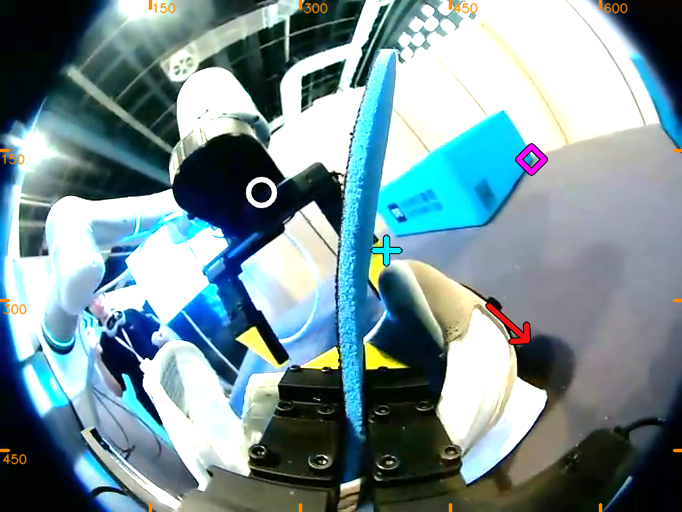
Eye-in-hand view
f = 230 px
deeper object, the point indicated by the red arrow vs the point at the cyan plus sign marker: The point at the cyan plus sign marker
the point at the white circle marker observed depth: 15.0 cm
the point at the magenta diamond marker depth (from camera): 37.7 cm
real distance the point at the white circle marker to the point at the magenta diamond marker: 57.8 cm
